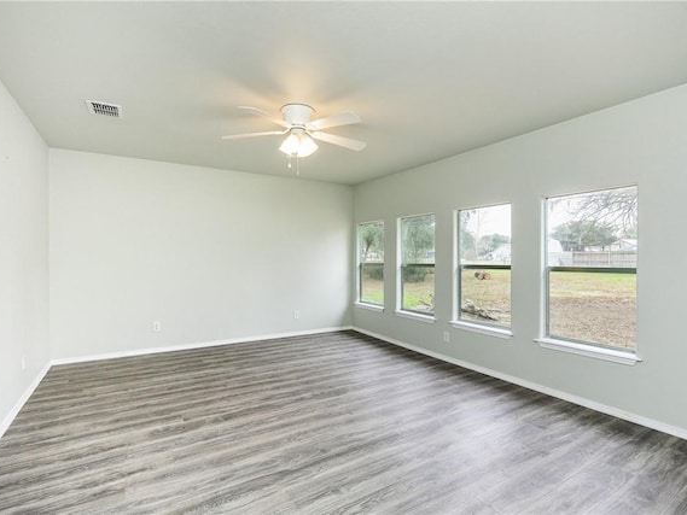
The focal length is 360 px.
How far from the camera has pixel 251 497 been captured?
2.03m

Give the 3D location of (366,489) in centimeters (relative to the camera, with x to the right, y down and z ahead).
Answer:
(13, 134, 210)

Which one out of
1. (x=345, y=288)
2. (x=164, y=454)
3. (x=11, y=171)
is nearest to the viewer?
(x=164, y=454)

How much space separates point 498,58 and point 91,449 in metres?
3.81

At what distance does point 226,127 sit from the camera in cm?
362

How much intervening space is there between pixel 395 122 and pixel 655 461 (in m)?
3.25

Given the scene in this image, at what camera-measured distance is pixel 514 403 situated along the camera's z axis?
10.7 feet

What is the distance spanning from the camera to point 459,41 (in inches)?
85.2

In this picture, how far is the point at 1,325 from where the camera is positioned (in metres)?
2.74

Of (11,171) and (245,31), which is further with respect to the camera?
(11,171)

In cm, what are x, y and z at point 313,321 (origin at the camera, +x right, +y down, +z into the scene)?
(-51, 110, 625)

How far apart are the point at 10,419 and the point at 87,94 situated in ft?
8.67

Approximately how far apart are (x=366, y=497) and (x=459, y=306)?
3.01 meters

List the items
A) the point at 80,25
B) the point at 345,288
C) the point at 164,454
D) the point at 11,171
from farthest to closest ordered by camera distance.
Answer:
the point at 345,288, the point at 11,171, the point at 164,454, the point at 80,25

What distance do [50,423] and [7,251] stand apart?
4.59 ft

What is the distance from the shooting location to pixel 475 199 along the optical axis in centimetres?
430

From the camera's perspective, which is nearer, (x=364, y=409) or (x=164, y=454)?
(x=164, y=454)

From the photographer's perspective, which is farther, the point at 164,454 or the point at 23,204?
the point at 23,204

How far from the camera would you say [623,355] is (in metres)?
3.01

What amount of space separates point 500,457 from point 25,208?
4.48 m

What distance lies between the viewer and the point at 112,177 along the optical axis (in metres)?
4.78

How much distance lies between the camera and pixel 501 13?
1.91 meters

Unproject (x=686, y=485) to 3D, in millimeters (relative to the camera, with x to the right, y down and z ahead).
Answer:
(2032, 1351, 2112)
